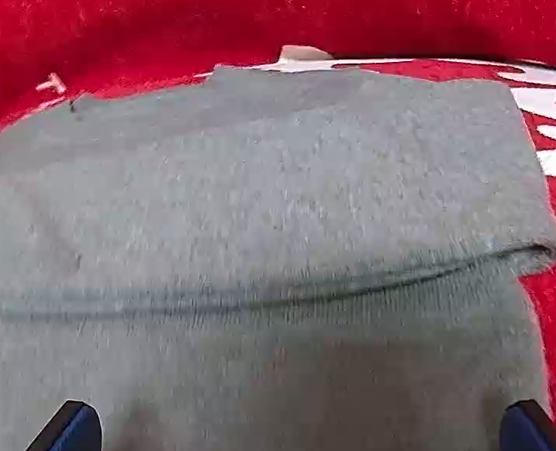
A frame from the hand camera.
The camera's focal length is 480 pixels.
The spot at pixel (x=492, y=157) vs the spot at pixel (x=385, y=400): how much deeper into the scene is the first (mm)? Tell me briefly.
Roughly 70 mm.

Does the camera see the spot at pixel (x=444, y=123) at a greater distance than the grey garment @ (x=187, y=284)?
yes

Looking at this photo, is the spot at pixel (x=398, y=158) or the spot at pixel (x=418, y=206) farther from where the picture was taken? Tell me briefly.
the spot at pixel (x=398, y=158)

If you stretched a string from the spot at pixel (x=398, y=158) straight to the grey garment @ (x=187, y=284), how long would it be (mm)? Tell me briefly.
Estimated: 110 mm.

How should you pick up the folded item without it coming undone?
Grip through all of its layers together and lift slowly, supporting it from below if possible.

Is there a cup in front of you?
No, there isn't.

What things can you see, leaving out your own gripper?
A folded grey fabric item and red fabric with white markings.

